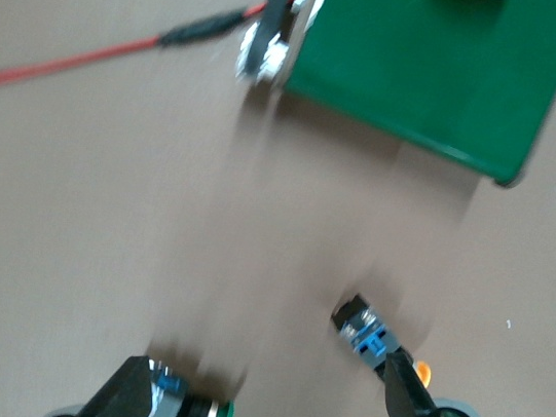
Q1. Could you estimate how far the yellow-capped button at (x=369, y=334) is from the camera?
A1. 27.2 cm.

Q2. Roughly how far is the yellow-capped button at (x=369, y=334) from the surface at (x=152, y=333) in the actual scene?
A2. 15.5 cm.

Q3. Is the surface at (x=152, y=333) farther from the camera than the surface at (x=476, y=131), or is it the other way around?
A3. The surface at (x=152, y=333).

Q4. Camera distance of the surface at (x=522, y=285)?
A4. 32.1 cm.

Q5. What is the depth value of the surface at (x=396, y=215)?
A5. 30.0 cm.

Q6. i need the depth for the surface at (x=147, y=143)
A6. 27.2 cm.

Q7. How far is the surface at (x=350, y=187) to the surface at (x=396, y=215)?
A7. 4.2 cm.

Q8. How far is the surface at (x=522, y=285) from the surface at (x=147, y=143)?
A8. 31.5 cm.

